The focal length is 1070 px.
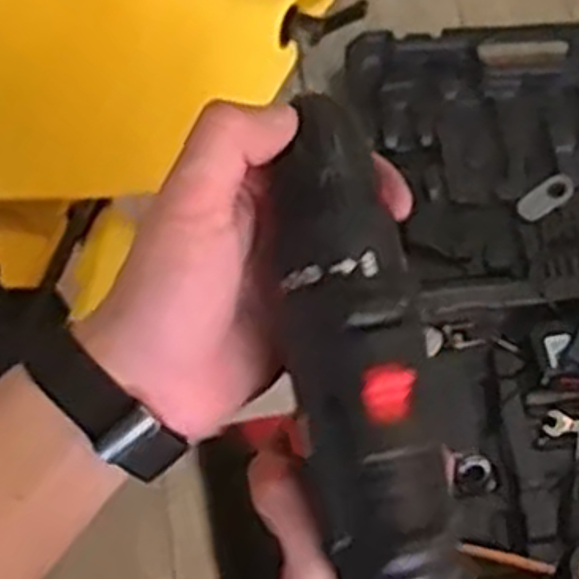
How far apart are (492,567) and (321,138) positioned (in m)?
0.716

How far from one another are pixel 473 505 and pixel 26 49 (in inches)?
23.33

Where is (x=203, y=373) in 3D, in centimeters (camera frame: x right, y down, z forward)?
(-3.0, 3.0, 38.5)

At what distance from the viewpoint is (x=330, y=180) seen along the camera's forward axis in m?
0.375

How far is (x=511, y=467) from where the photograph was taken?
1024mm

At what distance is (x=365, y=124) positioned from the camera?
1.174 m

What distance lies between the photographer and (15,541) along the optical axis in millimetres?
381

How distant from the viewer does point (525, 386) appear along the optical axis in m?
1.059

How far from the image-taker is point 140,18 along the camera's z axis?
693mm

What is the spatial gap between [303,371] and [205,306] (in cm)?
4.0

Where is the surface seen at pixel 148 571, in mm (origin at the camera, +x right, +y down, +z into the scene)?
(-127, 257, 983)

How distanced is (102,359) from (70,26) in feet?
1.126

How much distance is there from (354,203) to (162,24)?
0.368 meters

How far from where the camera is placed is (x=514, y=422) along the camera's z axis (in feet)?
3.423

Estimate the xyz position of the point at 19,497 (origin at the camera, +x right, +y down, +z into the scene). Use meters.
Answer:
(-0.091, 0.071, 0.377)

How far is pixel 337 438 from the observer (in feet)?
1.179

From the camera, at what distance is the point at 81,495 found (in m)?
0.387

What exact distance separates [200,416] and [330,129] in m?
0.116
